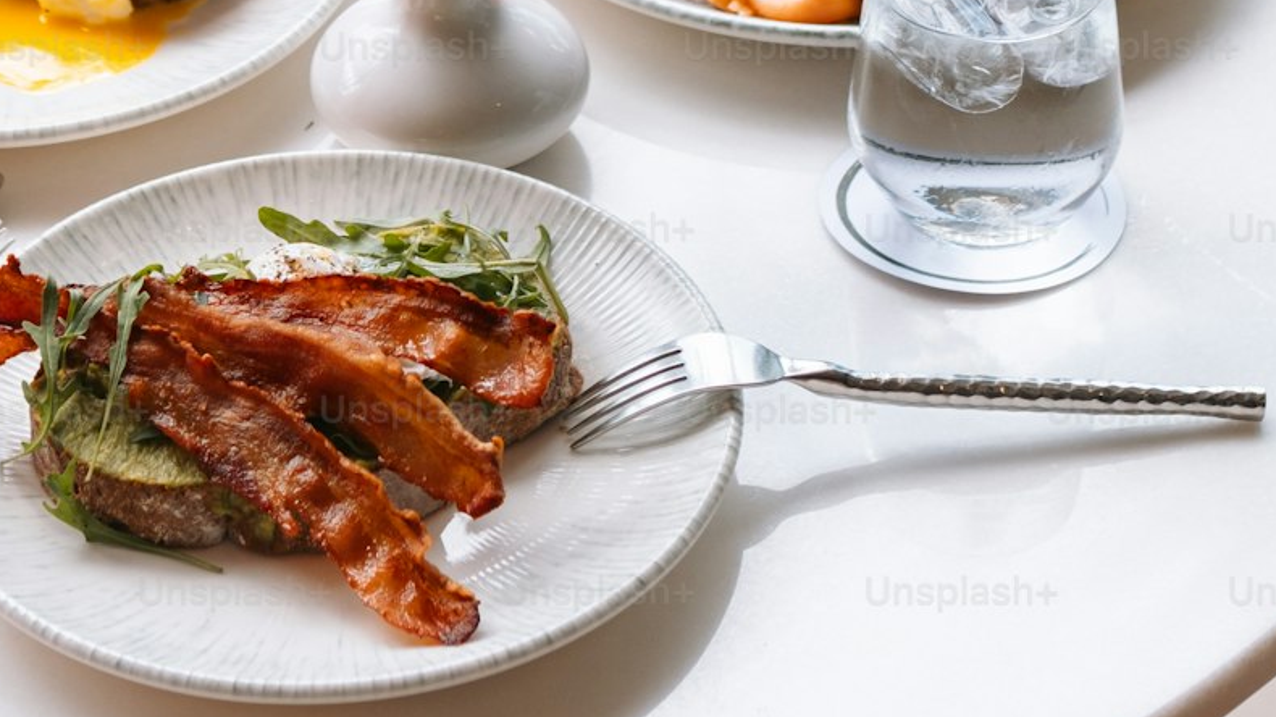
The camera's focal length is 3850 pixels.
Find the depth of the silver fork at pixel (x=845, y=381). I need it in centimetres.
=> It's roughly 109.4 cm from the lens.
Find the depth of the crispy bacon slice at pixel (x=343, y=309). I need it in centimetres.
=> Approximately 109.1 cm.
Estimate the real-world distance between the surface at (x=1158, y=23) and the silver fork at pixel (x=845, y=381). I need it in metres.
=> Straight line: 0.233 m.
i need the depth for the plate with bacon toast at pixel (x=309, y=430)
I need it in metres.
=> It's about 1.053 m away.
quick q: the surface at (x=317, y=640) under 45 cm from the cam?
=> No.
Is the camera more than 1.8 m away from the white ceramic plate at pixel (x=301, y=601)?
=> No.
